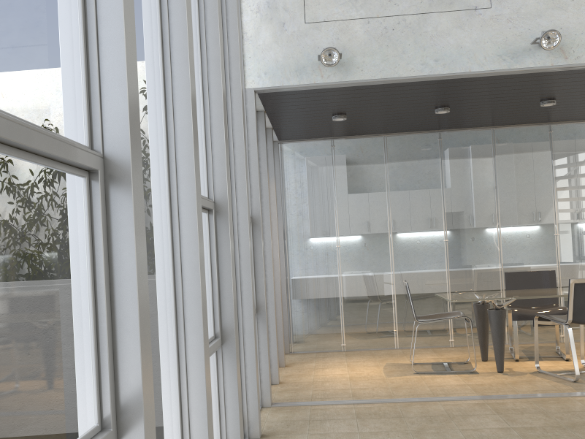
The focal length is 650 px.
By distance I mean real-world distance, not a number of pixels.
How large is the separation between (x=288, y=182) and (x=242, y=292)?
386 cm

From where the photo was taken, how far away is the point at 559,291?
6.73 metres

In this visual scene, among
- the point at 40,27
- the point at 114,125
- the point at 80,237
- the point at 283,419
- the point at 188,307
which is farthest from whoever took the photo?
the point at 283,419

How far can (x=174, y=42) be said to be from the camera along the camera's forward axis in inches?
109

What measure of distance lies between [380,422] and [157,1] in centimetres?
338

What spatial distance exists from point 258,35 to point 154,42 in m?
3.03

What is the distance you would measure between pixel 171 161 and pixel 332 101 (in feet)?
12.0

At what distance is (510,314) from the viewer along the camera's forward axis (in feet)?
24.4

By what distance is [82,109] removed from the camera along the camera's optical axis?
70.4 inches

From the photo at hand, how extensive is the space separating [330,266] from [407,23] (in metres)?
3.51

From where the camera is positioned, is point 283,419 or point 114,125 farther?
point 283,419

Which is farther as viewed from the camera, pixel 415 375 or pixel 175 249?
pixel 415 375

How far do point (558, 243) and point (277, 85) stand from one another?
14.5ft

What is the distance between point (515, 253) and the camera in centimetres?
808

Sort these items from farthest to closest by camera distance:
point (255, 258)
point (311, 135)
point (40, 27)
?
point (311, 135) → point (255, 258) → point (40, 27)

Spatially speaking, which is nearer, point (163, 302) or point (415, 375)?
point (163, 302)

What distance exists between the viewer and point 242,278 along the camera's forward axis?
4.55 meters

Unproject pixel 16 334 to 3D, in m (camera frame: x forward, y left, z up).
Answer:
(1.33, 0.57, -0.24)

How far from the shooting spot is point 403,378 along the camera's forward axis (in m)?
6.34

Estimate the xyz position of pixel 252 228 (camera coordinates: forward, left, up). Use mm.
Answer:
(5477, 341, -75)

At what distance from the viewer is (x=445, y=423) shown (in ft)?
15.3

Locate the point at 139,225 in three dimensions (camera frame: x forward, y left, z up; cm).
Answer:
(187, 45, -2)

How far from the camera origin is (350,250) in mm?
8153
